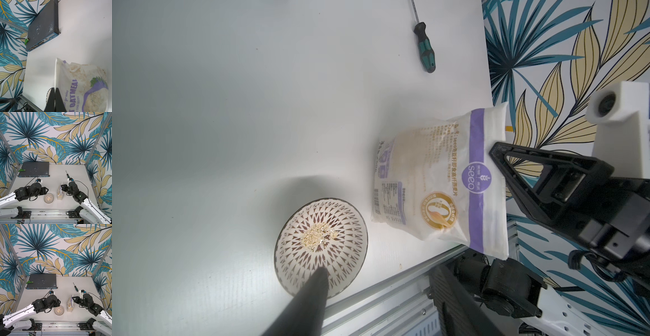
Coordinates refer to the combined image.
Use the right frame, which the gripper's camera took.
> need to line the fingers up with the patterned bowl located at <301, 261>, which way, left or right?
left
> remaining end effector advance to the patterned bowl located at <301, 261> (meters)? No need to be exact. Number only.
0.11
